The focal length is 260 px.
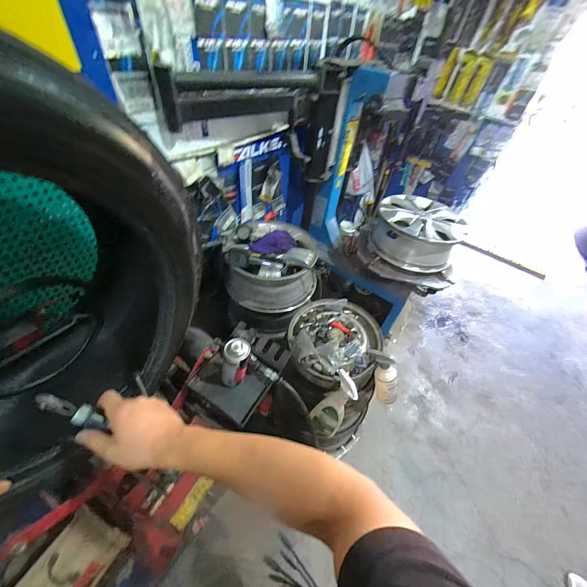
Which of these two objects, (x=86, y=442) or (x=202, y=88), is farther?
(x=202, y=88)

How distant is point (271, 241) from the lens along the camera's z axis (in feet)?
3.798

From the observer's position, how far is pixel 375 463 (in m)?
1.461

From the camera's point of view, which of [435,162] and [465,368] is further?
[435,162]

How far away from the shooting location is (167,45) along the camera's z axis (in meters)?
0.700

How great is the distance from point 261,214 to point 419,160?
157.5 cm

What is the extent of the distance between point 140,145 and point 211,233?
79.3 centimetres

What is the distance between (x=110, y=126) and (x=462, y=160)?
2.354m

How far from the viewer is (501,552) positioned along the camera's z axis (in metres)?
1.153

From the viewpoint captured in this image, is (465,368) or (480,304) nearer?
(465,368)

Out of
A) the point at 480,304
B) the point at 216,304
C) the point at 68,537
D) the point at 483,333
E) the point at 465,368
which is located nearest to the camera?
the point at 68,537

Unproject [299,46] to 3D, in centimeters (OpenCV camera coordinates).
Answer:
(2.2, -95.9, 102.5)

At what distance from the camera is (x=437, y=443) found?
1.456 meters

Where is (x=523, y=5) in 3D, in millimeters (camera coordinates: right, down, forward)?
(1242, -1559, 1429)

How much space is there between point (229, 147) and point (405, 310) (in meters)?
1.433

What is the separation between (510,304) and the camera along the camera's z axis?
7.416ft

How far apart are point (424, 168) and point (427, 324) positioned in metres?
1.280

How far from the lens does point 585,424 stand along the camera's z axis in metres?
1.588

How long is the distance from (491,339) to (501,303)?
1.587ft

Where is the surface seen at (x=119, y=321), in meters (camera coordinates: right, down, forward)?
(-0.452, 0.074, 0.686)

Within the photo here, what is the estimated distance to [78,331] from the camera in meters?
0.661

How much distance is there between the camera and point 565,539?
48.60 inches

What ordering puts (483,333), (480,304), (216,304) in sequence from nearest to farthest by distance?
(216,304) < (483,333) < (480,304)
